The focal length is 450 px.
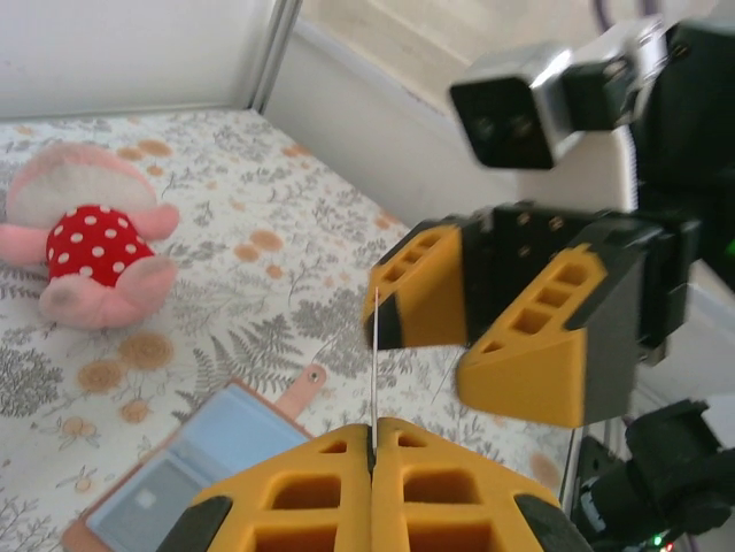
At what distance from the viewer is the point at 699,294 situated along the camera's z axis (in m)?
0.65

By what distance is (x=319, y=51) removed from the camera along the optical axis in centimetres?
82.4

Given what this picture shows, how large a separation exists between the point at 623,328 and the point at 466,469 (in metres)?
0.10

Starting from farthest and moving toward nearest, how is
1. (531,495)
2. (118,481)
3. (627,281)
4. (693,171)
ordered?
(118,481)
(693,171)
(627,281)
(531,495)

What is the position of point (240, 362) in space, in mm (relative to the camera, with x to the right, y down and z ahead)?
(-109, 77, 404)

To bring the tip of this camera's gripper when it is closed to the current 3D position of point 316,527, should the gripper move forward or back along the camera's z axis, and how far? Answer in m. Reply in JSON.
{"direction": "back", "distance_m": 0.035}

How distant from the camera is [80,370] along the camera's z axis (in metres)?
0.34

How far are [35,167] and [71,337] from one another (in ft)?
0.47

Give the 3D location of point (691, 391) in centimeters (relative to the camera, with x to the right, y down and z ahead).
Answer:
(52.1, 18.2, 70.8)

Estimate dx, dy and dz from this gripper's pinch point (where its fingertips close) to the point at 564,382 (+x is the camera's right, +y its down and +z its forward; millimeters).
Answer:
(58, -4, 39)

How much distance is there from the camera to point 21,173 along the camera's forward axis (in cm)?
37.2

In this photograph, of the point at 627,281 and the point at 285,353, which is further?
the point at 285,353

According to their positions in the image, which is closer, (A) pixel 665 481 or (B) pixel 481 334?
(B) pixel 481 334

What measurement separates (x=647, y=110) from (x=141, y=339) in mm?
382

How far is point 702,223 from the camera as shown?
223mm

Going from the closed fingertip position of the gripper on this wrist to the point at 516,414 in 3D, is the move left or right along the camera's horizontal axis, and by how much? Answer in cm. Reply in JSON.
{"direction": "right", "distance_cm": 4.6}

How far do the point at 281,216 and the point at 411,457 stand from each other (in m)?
0.55

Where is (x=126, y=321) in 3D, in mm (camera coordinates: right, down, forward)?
(-187, 36, 356)

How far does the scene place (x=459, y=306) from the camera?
21.0 cm

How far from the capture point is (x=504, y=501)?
61mm

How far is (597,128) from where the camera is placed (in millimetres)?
161

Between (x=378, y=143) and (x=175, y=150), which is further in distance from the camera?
(x=378, y=143)

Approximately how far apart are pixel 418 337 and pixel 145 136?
1.819 feet

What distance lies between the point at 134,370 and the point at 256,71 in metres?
0.65

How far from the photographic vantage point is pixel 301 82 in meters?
0.86

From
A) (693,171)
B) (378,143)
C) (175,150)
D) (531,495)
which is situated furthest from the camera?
(378,143)

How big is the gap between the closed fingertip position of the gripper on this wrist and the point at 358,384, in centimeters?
36.0
